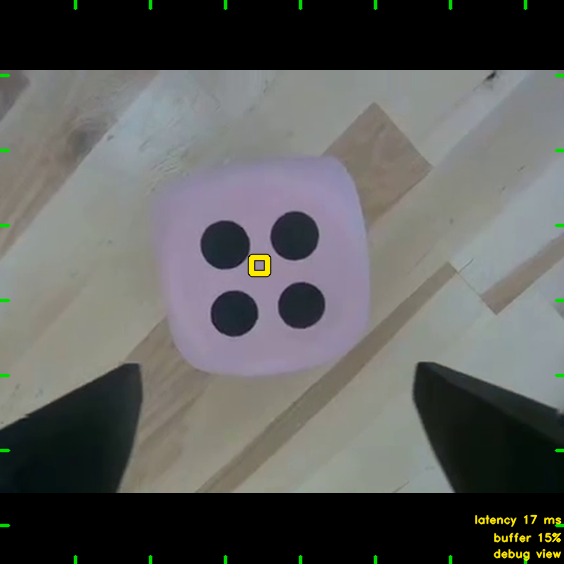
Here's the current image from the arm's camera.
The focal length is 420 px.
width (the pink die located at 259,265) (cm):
8
